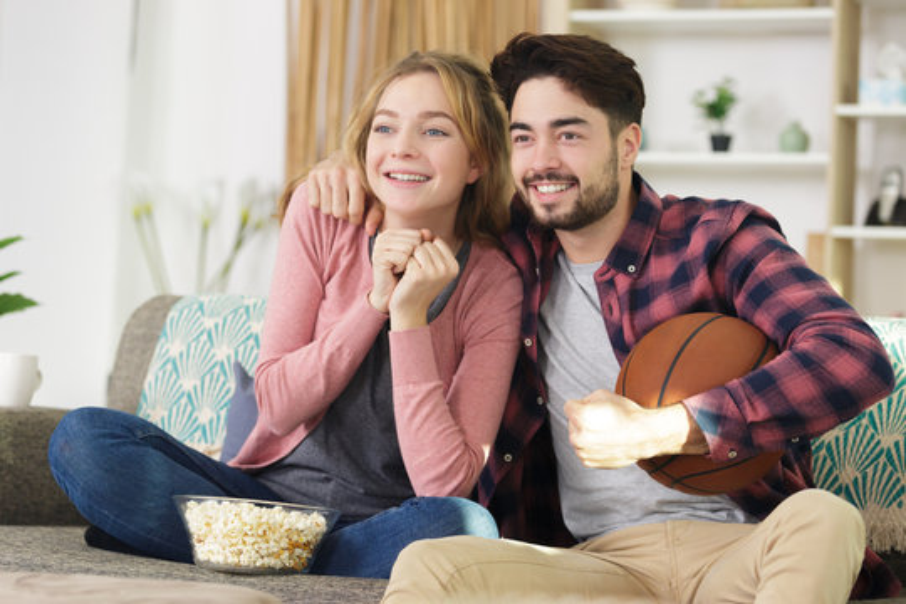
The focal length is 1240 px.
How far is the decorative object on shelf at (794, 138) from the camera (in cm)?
433.2
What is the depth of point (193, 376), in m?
2.568
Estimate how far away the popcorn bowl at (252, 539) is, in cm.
180.0
